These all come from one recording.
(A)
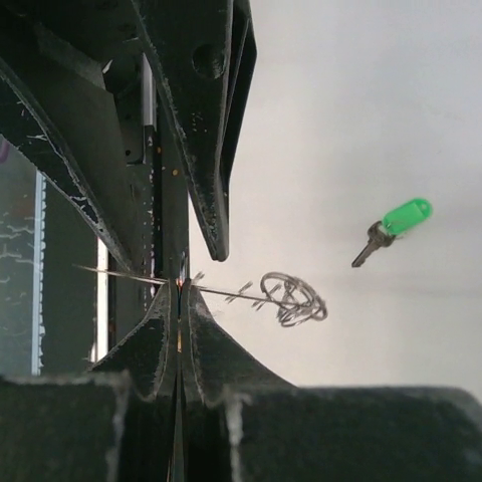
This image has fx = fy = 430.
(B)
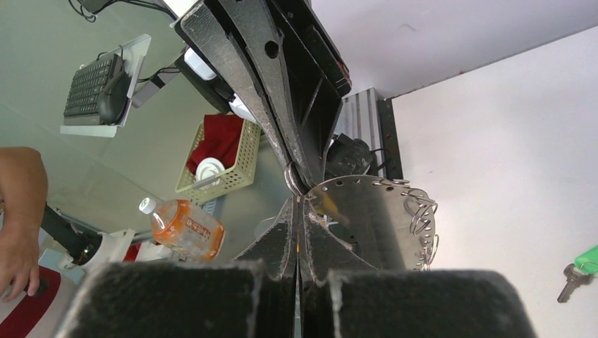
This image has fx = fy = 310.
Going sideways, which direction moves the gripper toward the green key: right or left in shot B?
Right

